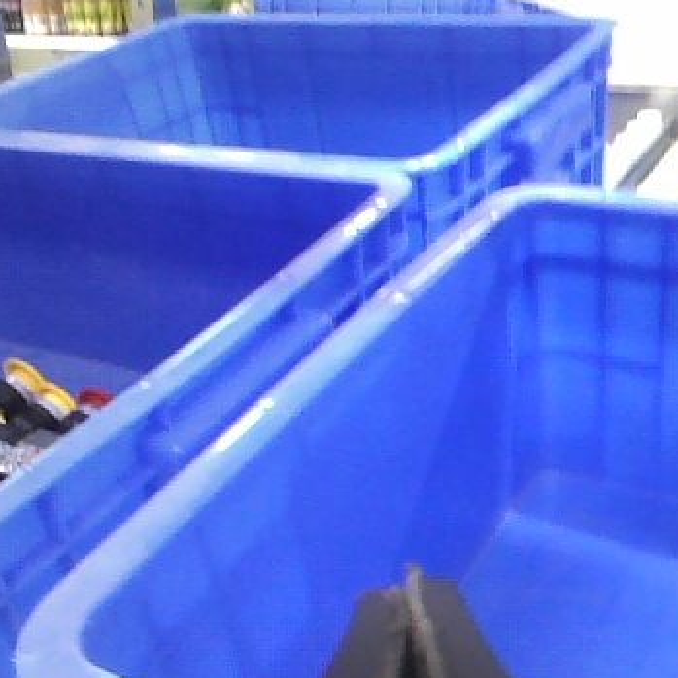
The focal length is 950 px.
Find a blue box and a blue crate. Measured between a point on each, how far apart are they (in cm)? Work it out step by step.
Blue box: at (166, 276), depth ≈ 59.5 cm
Blue crate: at (364, 88), depth ≈ 83.4 cm
Difference across the image ≈ 22.6 cm
Depth difference = 83.4 − 59.5 = 23.9 cm
Distance = √(difference across the image² + depth difference²) = √(22.6² + 23.9²) = 32.9 cm
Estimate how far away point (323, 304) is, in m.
0.420
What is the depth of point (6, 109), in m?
0.744
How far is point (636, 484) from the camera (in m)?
0.501
